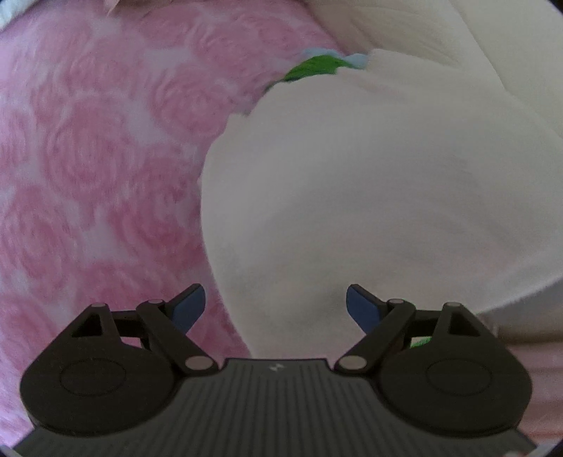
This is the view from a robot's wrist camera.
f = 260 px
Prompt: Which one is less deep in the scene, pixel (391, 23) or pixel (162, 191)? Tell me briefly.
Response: Pixel (162, 191), it seems.

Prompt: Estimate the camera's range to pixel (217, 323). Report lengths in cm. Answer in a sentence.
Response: Pixel (217, 323) sits about 28.4 cm away.

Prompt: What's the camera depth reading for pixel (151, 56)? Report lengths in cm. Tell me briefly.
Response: 29.2 cm or so.

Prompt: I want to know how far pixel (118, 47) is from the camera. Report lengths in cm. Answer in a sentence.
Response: The camera is 26.7 cm from pixel (118, 47).

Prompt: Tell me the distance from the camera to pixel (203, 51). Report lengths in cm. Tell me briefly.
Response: Somewhere near 33.4 cm.

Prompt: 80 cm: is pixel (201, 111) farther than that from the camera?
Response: no

